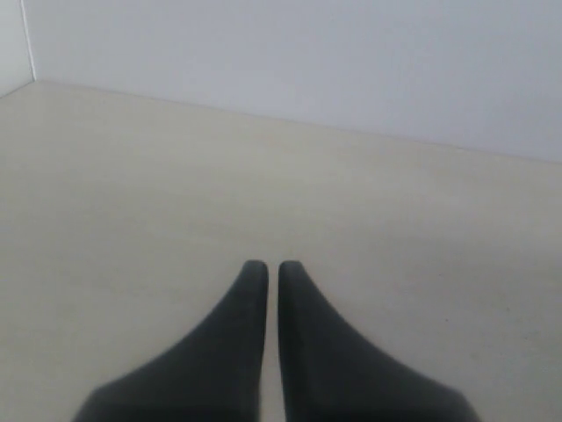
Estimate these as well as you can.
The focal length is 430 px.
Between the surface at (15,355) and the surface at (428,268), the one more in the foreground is the surface at (15,355).
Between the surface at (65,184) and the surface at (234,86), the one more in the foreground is the surface at (65,184).
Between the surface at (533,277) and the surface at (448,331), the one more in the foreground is the surface at (448,331).
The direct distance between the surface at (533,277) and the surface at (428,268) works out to 102mm.
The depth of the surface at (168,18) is 613mm.
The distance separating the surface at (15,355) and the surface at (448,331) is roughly 318mm.
